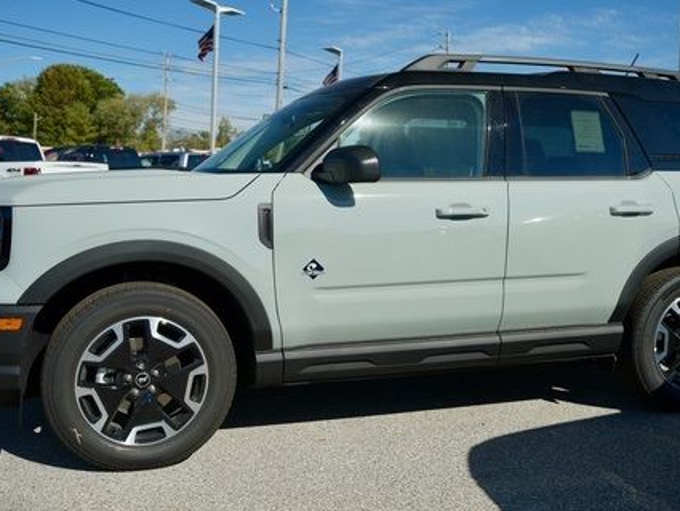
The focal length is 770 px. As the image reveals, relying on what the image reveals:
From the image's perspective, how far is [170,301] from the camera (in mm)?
3453

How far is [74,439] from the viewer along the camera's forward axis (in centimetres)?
338

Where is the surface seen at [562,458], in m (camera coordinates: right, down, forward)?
(1.06, 0.97, 3.72)

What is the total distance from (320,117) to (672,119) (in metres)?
2.11

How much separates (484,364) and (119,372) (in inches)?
71.1

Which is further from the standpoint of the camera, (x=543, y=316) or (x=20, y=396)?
(x=543, y=316)

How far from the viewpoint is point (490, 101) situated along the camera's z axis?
4088 millimetres

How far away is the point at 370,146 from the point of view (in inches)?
150

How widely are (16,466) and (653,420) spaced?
130 inches

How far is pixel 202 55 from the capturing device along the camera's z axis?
32.0 m

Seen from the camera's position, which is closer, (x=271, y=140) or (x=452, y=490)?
(x=452, y=490)

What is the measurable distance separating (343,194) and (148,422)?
137 cm

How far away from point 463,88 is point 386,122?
488 mm

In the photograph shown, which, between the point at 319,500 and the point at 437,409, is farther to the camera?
the point at 437,409

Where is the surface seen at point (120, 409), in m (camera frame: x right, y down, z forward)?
(-0.98, 0.68, 3.47)

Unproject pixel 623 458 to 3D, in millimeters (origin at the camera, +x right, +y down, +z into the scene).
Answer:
(1356, 972, 3731)

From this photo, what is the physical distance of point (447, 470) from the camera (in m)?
3.56

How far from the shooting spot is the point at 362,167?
3.49 meters

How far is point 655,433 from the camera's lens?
409 cm

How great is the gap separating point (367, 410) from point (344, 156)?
1.62 m

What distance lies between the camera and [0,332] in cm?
329
